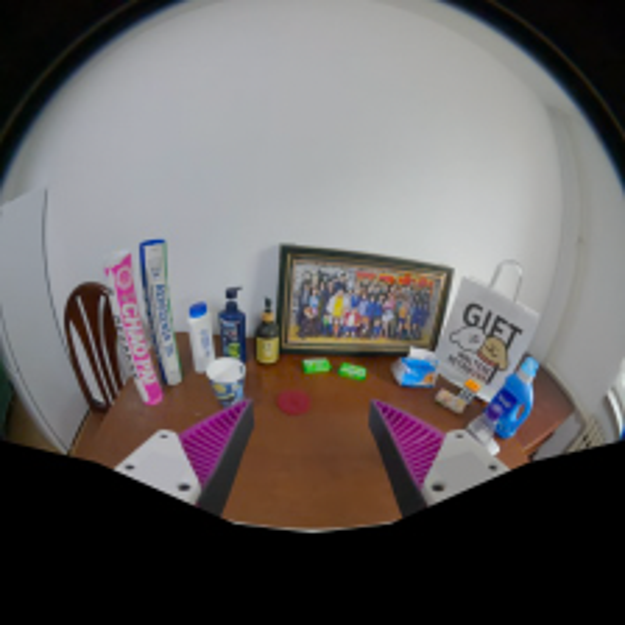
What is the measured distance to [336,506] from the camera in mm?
351

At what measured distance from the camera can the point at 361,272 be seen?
2.478 ft

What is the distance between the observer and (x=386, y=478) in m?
0.412

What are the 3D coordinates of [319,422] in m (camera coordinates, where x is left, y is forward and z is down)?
(-0.013, 0.555, 0.274)

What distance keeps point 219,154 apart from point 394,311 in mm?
775

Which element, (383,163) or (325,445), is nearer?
(325,445)

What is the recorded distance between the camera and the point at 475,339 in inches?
25.40

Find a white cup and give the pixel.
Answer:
[227,378]

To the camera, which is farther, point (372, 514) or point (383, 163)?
point (383, 163)

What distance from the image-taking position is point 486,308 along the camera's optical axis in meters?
0.604

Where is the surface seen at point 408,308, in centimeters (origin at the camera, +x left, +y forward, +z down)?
(-33.1, 81.0, -1.0)

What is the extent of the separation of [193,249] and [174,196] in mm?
197

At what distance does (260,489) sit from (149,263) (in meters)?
0.516

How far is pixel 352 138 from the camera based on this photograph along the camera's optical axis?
0.619 metres

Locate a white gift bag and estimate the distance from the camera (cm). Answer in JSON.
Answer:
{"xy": [492, 341], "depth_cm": 59.8}

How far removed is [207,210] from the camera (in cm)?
66.5

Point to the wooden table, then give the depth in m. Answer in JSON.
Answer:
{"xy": [313, 470], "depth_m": 0.429}

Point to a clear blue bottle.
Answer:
[517, 403]

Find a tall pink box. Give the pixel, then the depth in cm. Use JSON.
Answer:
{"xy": [138, 327], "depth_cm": 42.4}

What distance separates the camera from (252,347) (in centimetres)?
81.0

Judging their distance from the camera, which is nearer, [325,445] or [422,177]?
[325,445]

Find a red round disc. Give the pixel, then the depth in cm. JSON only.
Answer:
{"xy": [294, 403], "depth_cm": 60.3}

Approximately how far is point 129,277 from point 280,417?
470 millimetres
